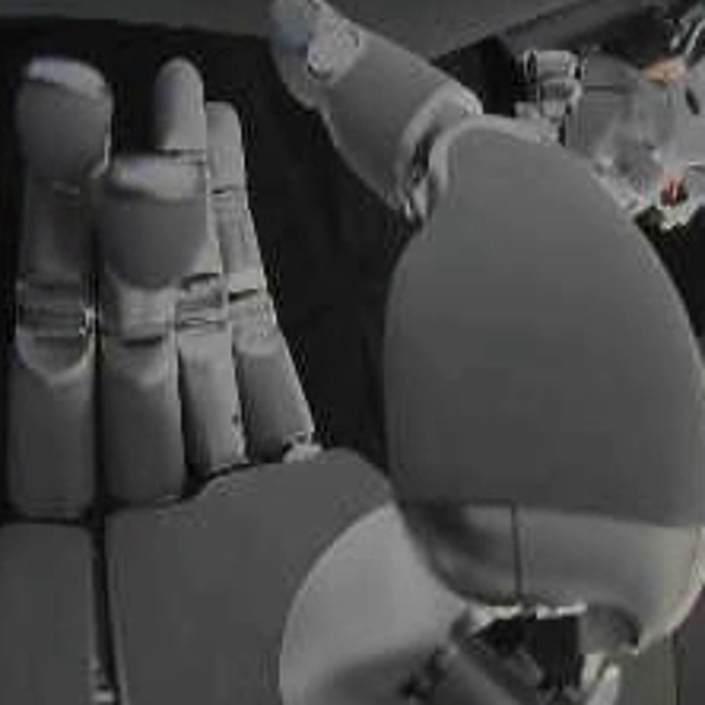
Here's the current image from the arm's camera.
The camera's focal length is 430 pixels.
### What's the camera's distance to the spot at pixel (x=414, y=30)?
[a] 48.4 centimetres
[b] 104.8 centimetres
a

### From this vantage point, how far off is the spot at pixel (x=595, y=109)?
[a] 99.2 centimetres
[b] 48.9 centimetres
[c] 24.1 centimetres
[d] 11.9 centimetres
c

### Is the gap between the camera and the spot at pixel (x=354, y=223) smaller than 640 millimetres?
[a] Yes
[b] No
b

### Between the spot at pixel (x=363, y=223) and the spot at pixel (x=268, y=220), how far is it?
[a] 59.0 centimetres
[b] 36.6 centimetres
b

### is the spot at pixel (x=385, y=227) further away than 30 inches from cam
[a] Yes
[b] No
a

